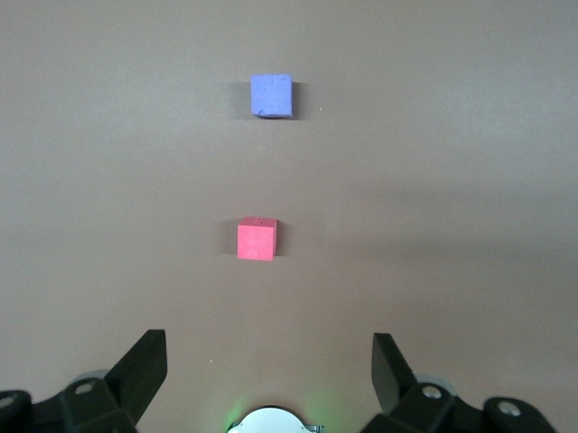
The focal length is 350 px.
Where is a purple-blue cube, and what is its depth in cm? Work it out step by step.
Pixel: (272, 101)
Opposite edges: (271, 74), (271, 116)
Apparent size = 116 - 74 = 42 px
Real size: about 6.2 cm
Distance from the camera = focal length * real size / apparent size = 350 * 6.2 / 42 = 51.7 cm
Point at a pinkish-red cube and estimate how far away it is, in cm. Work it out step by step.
Pixel: (256, 232)
Opposite edges: (238, 237), (276, 239)
Apparent size = sqrt((276 - 238)^2 + (239 - 237)^2) = 38 px
Real size: about 6.3 cm
Distance from the camera = focal length * real size / apparent size = 350 * 6.3 / 38 = 58.0 cm
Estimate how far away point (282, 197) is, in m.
0.62
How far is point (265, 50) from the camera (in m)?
0.57
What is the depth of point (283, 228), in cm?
63.7
